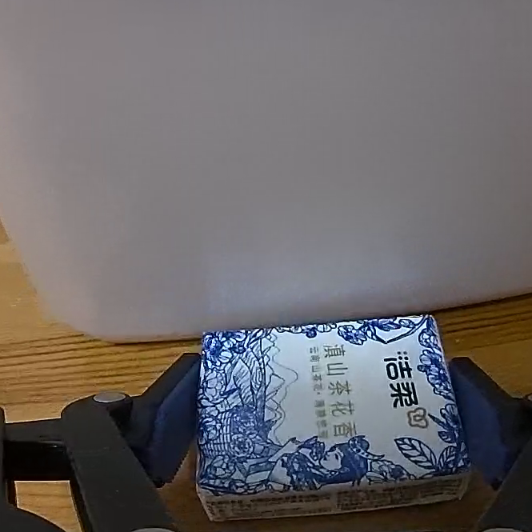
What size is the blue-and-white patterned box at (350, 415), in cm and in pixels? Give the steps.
Real size ≈ 5.7 cm
Endpoints: (198, 428), (456, 407)
Apparent size = √((456 − 198)² + (428 − 407)²) = 259 px
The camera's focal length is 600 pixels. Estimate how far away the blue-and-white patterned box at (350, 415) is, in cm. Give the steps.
Depth = focal length × real size ÷ apparent size = 600 × 5.7 ÷ 259 = 13.2 cm
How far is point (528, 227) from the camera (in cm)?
15.6
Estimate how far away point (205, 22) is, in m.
0.10
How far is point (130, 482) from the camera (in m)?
0.07
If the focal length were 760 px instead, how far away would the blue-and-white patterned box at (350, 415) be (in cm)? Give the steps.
Depth = focal length × real size ÷ apparent size = 760 × 5.7 ÷ 259 = 16.7 cm
